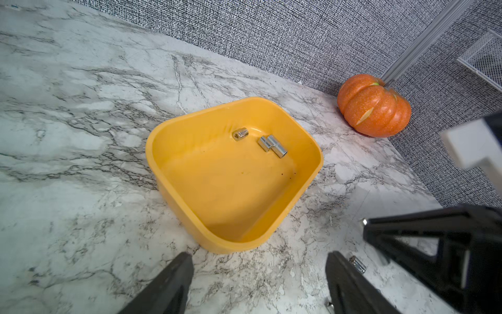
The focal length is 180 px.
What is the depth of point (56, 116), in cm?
20.5
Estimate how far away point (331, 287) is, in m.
0.086
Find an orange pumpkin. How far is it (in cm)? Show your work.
Pixel: (375, 110)
Opposite edges: (343, 84), (400, 130)
Size in the image = √((400 - 343)² + (130 - 84)²) = 73 px
Actual size ≈ 20.6 cm
Depth = focal length × actual size / size in the image = 180 × 20.6 / 73 = 50.8 cm
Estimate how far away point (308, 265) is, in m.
0.232
